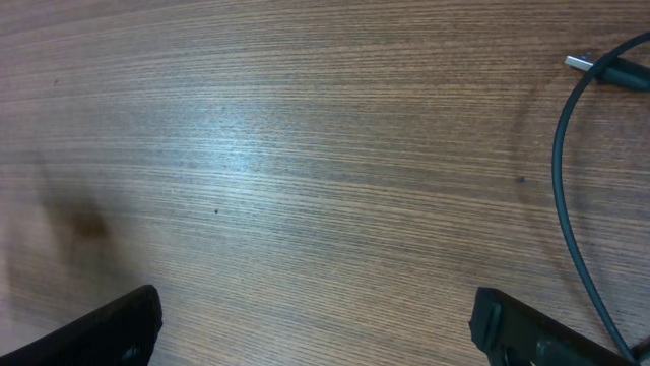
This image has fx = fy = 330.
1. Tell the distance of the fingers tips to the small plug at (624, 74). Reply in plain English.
The straight-line distance between the gripper tips and the small plug at (624, 74) is 189 mm.
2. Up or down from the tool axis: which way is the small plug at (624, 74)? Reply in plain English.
In the gripper's own frame, pointing straight at the small plug at (624, 74) requires the gripper to move up.
